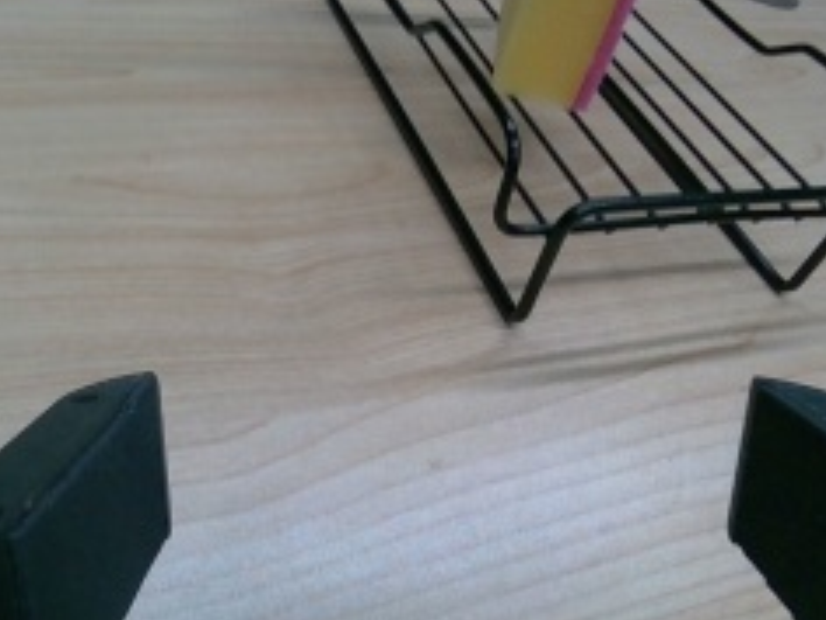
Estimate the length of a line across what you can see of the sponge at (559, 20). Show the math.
Physical span ≈ 3.3 cm
Endpoints: (506, 7), (618, 35)
Span in pixels = √((618 − 506)² + (35 − 7)²) = 115 px
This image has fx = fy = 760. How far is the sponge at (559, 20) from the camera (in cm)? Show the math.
Distance = focal length × physical span ÷ span in pixels = 760 × 3.3 ÷ 115 = 21.8 cm
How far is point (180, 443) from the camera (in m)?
0.175
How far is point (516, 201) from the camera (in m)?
0.260
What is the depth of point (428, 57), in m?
0.310
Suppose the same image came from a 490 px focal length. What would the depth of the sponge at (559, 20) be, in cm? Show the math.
Distance = focal length × physical span ÷ span in pixels = 490 × 3.3 ÷ 115 = 14.1 cm
